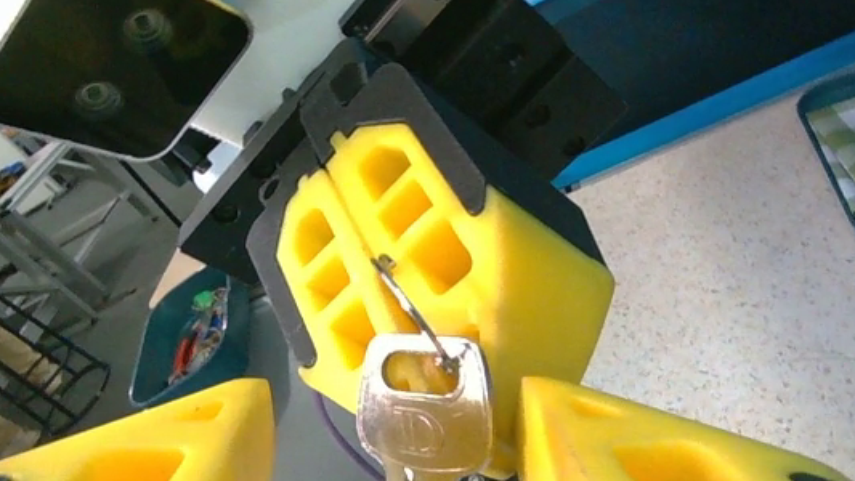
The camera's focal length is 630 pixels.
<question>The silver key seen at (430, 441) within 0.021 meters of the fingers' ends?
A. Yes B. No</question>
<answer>A.</answer>
